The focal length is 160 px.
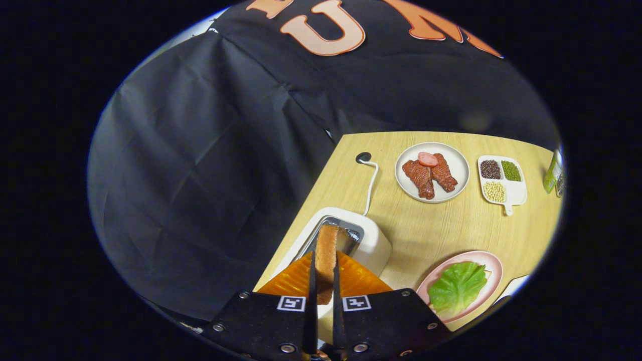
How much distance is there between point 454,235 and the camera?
9.89 inches

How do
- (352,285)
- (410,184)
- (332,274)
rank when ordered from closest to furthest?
(352,285)
(332,274)
(410,184)

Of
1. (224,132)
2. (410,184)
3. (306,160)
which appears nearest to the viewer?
(410,184)

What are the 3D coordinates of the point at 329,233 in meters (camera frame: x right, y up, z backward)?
(0.003, -0.047, -0.140)

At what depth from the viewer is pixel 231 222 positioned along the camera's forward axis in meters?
0.689

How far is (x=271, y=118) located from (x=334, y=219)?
74.5 centimetres

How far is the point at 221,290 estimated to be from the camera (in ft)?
1.976

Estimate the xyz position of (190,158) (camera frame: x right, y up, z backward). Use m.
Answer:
(-0.590, 0.144, -0.524)

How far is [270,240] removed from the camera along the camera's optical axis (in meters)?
0.839

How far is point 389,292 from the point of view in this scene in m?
0.065

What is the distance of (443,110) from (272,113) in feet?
2.571

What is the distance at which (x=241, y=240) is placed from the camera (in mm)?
721

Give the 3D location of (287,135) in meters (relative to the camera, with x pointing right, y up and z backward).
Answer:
(-0.204, 0.317, -0.820)

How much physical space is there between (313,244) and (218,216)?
2.060ft

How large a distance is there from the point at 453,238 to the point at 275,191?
0.805 m

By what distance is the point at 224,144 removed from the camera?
628 mm

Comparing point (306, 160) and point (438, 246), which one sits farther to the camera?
point (306, 160)

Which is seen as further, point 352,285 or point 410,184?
point 410,184

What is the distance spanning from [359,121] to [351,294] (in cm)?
85.6

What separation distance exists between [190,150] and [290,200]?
2.016ft

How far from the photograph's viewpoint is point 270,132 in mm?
774

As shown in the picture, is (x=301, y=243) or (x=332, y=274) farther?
(x=301, y=243)

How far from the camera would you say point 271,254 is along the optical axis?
841 millimetres
